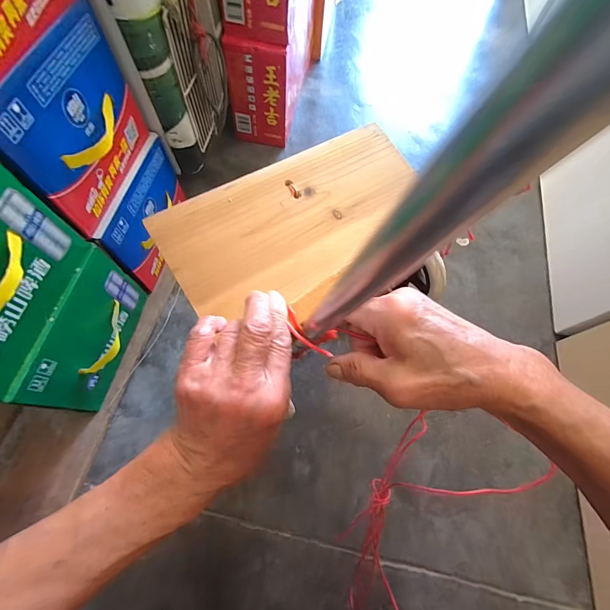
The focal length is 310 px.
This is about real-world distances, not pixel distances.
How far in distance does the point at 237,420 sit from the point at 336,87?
958 mm

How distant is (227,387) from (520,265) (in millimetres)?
664

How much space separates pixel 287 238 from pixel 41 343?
0.311 metres

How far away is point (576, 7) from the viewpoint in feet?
2.642

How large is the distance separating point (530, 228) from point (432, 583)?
671 mm

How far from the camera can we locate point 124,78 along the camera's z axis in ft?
1.299

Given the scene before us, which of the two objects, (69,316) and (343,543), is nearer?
(69,316)

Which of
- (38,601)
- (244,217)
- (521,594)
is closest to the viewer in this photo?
(38,601)

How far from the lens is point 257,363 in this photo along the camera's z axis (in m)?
0.188

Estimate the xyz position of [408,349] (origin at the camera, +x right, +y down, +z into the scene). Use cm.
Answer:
(5.9, 2.5, 18.1)

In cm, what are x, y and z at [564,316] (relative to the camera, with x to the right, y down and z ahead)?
(46.8, 2.0, 56.9)

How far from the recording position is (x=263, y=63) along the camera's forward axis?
59.0 centimetres

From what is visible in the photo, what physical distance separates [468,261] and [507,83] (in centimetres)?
80.9

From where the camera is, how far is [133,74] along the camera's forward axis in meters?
0.403

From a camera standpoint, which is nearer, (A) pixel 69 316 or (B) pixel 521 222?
(A) pixel 69 316

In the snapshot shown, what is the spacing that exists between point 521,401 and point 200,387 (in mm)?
177

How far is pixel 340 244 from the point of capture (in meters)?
0.401

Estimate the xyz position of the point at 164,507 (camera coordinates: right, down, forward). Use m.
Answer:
(-0.084, 0.121, 0.188)

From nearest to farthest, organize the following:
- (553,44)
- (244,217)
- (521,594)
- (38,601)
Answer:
(38,601)
(244,217)
(521,594)
(553,44)

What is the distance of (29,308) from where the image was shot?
1.125 feet

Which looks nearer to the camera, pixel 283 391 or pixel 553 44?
pixel 283 391

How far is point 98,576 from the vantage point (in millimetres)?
178

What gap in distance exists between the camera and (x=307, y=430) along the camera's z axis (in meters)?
0.504
